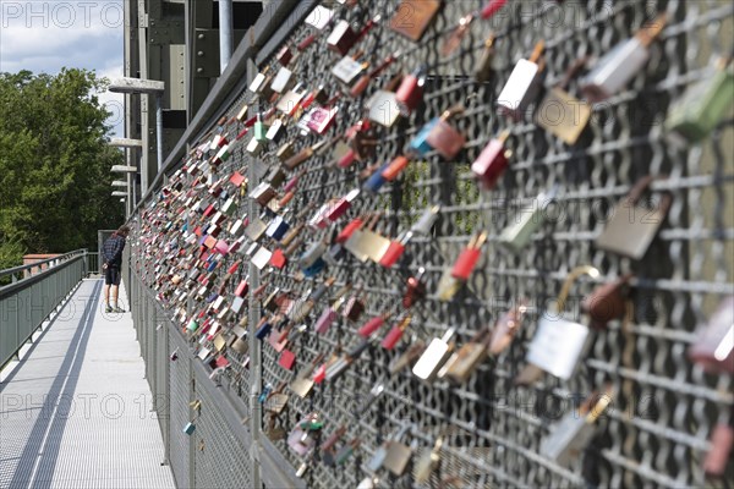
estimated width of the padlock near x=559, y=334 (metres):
0.04
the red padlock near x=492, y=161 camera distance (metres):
1.27
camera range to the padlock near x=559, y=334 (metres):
1.17
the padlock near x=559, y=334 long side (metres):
0.09
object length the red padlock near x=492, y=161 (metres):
0.05
